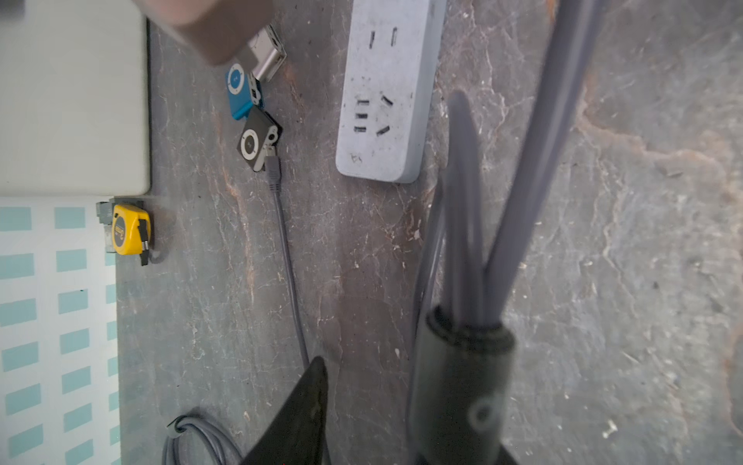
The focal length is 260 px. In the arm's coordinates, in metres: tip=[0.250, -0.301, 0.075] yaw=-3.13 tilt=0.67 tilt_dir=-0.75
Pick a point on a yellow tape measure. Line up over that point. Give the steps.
Yellow tape measure: pixel (128, 229)
Spot straight below the gripper: (431, 314)
Error right in the image ≈ -0.361 m
Error up in the image ≈ 0.041 m
Image right, in the arm's axes = (cos(yaw), sin(yaw)) = (cos(-3.13), sin(-3.13)) = (-1.000, -0.012)
Image up, in the arm's axes = (-sin(yaw), cos(yaw)) = (0.012, -1.000)
Move = error right × image right + error up × image up = -0.361 × (-1.000, -0.012) + 0.041 × (0.012, -1.000) = (0.361, -0.037) m
Target = tip + move = (0.250, -0.301) + (0.361, -0.037) = (0.611, -0.338) m
Distance to move = √(0.361² + (-0.037)²) = 0.363 m
Lined up already (within 0.02 m)? 0.363 ≥ 0.02, so no
